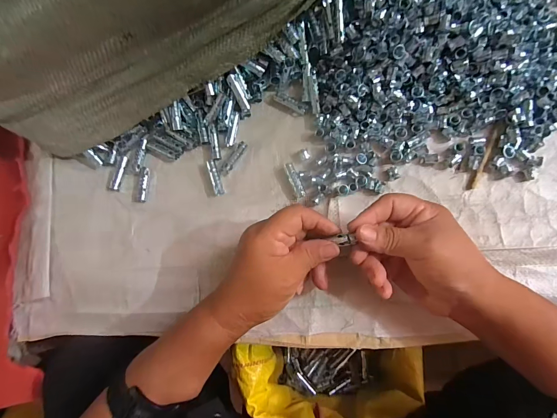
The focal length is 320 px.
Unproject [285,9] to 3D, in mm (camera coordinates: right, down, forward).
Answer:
(6, -176, 288)

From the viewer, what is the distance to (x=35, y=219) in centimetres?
37.3

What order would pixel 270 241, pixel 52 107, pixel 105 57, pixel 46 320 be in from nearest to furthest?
pixel 270 241 → pixel 105 57 → pixel 52 107 → pixel 46 320

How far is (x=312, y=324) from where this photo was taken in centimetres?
32.8

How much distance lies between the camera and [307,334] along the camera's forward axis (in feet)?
1.07

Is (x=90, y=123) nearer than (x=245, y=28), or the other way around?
(x=245, y=28)

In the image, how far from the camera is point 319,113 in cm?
34.4

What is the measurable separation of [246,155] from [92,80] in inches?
6.35

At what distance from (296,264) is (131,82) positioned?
0.754 ft

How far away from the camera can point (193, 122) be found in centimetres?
36.3

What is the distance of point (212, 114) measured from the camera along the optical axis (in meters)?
0.35

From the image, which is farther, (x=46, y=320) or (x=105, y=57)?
(x=46, y=320)

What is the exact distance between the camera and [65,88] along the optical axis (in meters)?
0.30

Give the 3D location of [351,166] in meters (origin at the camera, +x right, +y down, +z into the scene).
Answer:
(0.076, -0.044, 0.337)

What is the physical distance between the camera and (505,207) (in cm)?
31.8

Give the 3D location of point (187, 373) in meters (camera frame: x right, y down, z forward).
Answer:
(-0.076, 0.136, 0.269)

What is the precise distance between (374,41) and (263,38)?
105 millimetres

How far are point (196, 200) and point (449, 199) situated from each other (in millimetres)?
265

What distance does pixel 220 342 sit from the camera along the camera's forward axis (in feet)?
0.88

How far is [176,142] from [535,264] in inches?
15.19

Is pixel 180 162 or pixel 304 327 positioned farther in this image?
pixel 180 162

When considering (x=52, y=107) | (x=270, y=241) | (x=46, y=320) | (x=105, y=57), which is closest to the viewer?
(x=270, y=241)

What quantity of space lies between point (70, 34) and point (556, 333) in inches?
16.18
